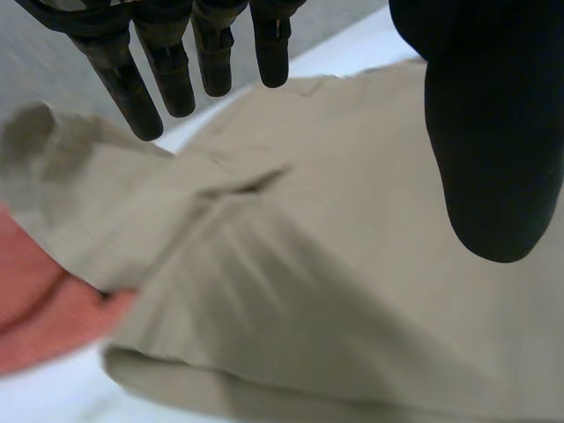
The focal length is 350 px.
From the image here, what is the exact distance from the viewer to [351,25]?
835mm

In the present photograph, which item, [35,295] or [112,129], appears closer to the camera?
[35,295]

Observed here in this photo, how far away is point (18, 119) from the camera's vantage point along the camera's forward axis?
0.32m

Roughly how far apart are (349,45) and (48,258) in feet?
2.05

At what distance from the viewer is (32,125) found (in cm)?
32.7

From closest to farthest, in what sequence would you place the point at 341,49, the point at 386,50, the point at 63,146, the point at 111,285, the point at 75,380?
the point at 75,380
the point at 111,285
the point at 63,146
the point at 386,50
the point at 341,49

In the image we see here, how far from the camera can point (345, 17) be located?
821 millimetres

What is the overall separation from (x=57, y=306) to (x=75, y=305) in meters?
0.02

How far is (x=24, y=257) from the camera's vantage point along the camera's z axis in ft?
1.13

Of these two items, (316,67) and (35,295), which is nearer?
(35,295)

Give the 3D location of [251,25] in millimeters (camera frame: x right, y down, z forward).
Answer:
(-66, -399, 726)

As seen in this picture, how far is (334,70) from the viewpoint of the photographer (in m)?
0.57

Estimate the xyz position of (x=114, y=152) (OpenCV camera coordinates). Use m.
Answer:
(-0.191, -0.071, 0.390)

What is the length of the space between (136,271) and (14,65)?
0.53m

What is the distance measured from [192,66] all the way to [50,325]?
0.57m

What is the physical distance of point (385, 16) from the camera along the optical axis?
757 mm

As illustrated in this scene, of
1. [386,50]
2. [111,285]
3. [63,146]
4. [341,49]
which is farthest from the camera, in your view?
[341,49]

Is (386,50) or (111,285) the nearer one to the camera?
(111,285)

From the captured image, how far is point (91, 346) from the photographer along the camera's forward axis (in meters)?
0.27

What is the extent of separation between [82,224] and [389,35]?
57.8cm

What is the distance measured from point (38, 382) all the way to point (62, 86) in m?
0.55

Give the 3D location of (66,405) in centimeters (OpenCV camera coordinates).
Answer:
(-14.7, 13.0, 23.3)

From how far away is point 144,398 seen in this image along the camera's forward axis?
219 mm
